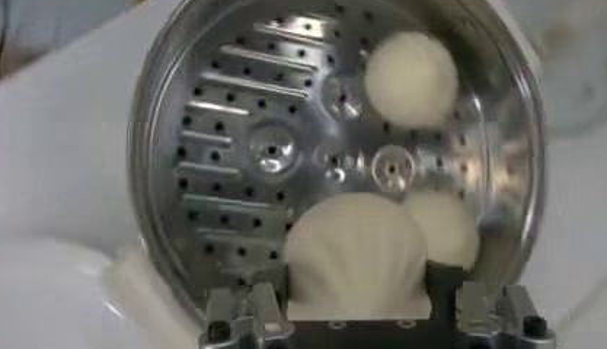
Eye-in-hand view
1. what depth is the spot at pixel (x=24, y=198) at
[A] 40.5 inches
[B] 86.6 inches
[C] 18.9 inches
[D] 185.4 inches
C
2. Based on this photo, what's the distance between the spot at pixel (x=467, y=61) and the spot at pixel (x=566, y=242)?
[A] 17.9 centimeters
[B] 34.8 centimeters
B
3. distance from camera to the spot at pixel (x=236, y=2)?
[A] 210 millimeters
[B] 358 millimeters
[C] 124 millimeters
B
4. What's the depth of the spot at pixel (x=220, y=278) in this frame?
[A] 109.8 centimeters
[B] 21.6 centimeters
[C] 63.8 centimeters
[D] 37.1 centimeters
D
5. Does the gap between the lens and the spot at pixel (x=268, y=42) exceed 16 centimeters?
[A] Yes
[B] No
A
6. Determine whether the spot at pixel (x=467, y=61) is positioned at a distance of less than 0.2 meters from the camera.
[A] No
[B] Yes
A
